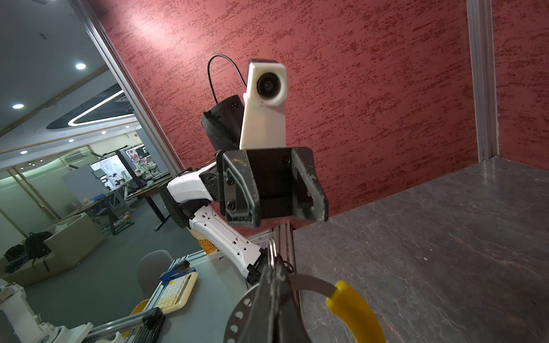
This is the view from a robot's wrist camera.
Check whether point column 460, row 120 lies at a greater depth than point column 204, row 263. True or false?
false
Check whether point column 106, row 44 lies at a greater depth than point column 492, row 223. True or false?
true
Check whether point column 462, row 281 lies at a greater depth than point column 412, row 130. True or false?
false
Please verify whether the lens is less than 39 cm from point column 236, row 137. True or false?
true
